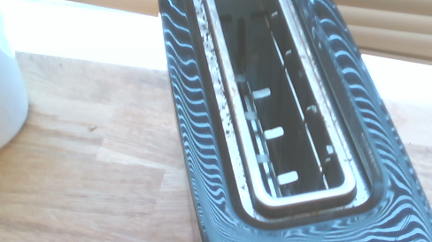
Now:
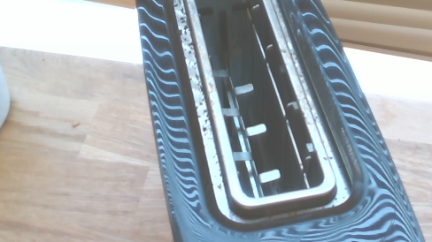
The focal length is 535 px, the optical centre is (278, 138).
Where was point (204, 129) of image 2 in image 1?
[227, 132]
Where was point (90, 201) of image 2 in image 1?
[108, 203]
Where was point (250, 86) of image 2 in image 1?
[267, 91]
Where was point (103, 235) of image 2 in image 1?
[121, 236]
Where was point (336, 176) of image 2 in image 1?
[356, 177]
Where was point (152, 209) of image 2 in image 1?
[169, 211]
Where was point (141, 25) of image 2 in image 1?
[165, 31]
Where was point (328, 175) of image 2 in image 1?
[349, 176]
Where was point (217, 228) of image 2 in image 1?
[242, 226]
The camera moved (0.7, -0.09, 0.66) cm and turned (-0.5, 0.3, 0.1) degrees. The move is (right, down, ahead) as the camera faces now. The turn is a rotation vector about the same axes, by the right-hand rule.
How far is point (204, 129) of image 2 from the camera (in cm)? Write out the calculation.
Match in image 1: (227, 132)
Lens distortion: small
Without the rotation = (227, 132) rotated by (0.5, -0.3, -0.1) degrees = (224, 127)
Disparity in x = 224 - 204 = 20 px
Pixels from centre = 224 - 278 = -54 px
Depth = (focal length * move right - pixels from centre * move ahead) / disparity = (535 * 0.7 - (-54) * 0.66) / 20 = (374.5 - (-35.64)) / 20 = 410.14 / 20 = 20.5 cm
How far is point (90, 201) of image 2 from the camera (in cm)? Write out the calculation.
Match in image 1: (108, 203)
Lens distortion: small
Without the rotation = (108, 203) rotated by (0.5, -0.3, -0.1) degrees = (105, 199)
Disparity in x = 105 - 90 = 15 px
Pixels from centre = 105 - 278 = -173 px
Depth = (focal length * move right - pixels from centre * move ahead) / disparity = (535 * 0.7 - (-173) * 0.66) / 15 = (374.5 - (-114.18)) / 15 = 488.68 / 15 = 32.6 cm
